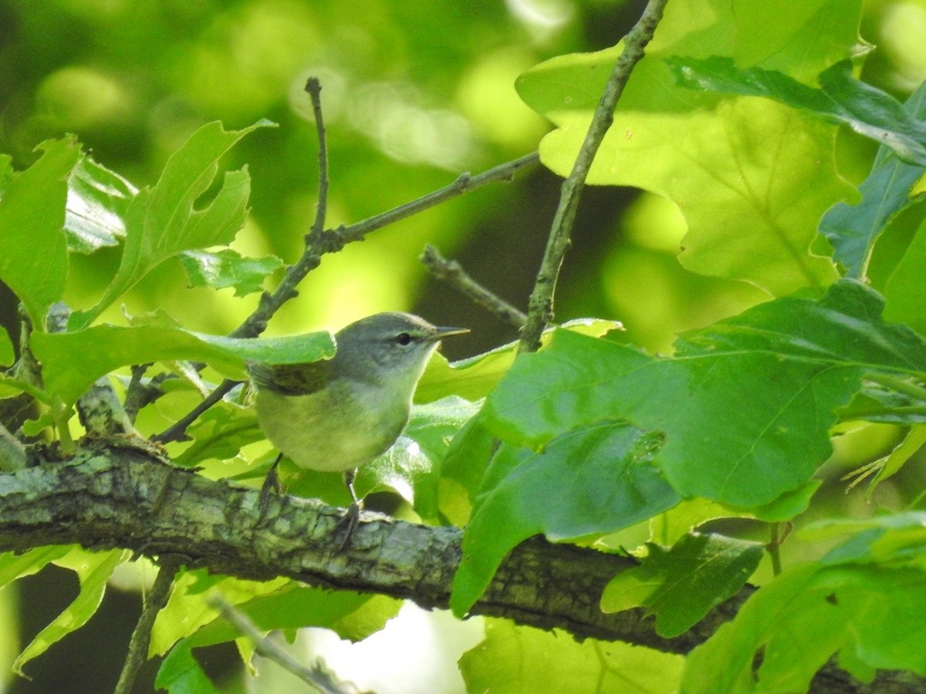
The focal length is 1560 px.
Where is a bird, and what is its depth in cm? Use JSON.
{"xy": [346, 397], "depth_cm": 42.9}
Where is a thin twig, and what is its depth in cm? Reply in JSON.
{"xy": [332, 246], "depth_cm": 37.0}
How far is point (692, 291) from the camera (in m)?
0.593
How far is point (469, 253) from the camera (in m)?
0.615
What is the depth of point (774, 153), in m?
0.327
